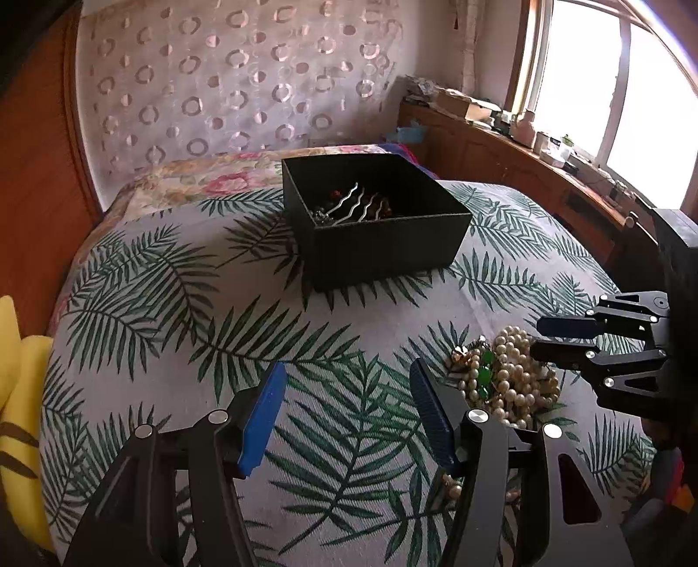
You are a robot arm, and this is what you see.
As the crow flies, the black box located at (379, 249) to the palm-print cloth located at (174, 305) is 157 millimeters.
The spot at pixel (215, 492) appears at a camera distance of 44 millimeters.
The spot at pixel (508, 395) has a depth from the camera of 138 millimeters.
The depth of the spot at pixel (225, 167) is 1004 millimeters.
